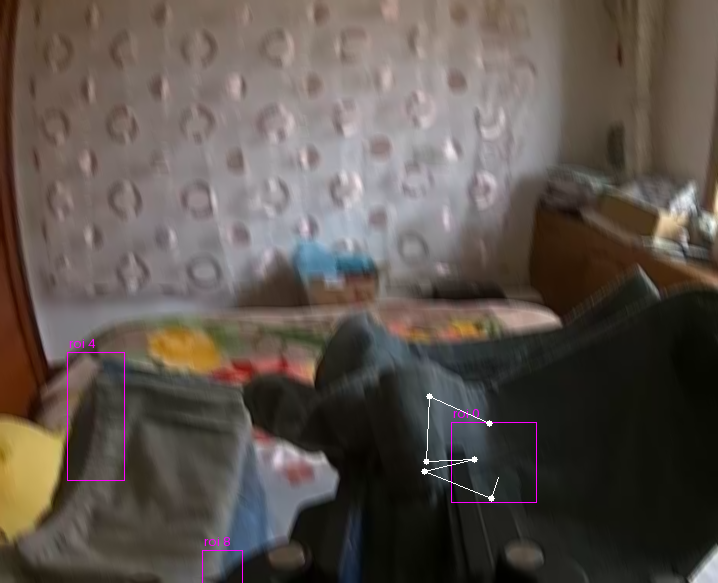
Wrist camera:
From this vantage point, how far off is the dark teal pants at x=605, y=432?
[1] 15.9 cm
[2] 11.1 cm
[1]
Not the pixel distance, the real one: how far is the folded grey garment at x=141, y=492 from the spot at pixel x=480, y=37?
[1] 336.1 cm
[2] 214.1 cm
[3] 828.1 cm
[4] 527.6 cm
[2]
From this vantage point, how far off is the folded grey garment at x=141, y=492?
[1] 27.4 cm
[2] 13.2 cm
[1]
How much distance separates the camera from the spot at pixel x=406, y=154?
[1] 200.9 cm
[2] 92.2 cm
[1]
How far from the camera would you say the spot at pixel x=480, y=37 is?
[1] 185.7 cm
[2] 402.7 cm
[1]
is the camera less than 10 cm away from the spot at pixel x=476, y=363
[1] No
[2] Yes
[1]
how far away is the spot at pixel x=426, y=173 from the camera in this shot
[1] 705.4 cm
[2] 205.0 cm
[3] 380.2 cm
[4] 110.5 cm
[2]
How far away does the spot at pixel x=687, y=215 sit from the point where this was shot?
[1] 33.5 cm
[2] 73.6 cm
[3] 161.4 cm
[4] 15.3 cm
[3]
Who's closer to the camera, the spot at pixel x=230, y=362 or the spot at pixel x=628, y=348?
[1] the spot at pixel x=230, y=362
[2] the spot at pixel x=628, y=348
[2]
